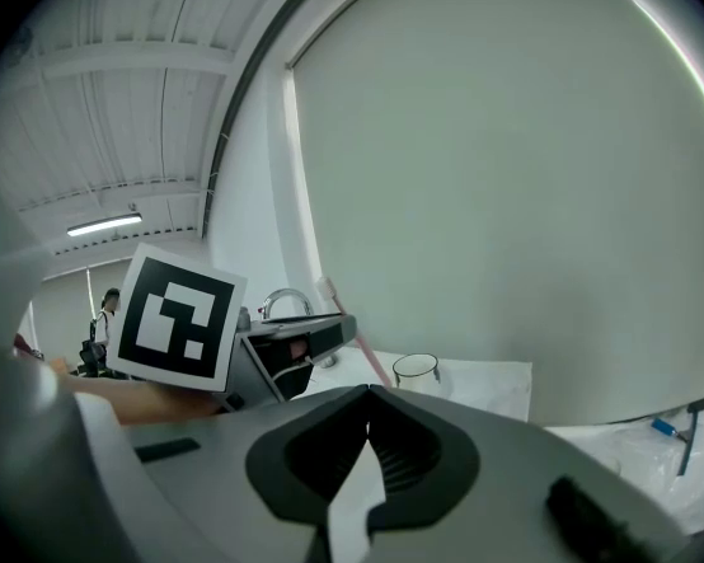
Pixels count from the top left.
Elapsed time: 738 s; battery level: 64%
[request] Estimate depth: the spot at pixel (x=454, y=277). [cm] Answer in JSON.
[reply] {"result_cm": 47.9}
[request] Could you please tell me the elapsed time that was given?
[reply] The elapsed time given was 738 s.
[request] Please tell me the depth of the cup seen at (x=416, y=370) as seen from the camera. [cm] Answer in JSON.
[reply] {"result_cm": 27.2}
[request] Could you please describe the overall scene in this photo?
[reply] This is a wide-angle view from a gripper in a bright indoor space with a pale greenish wall or panel on the right and a white beamed ceiling on the left. Beyond the dark gripper jaws are a white mug with a dark rim, a pink stick-like item, a curved metal faucet and another device bearing a square marker. A person stands in the background on the left.
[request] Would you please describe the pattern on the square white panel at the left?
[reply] It has a blocky black-and-white pattern, like a printed fiducial marker.
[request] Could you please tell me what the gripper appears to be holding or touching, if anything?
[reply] Apparently nothing
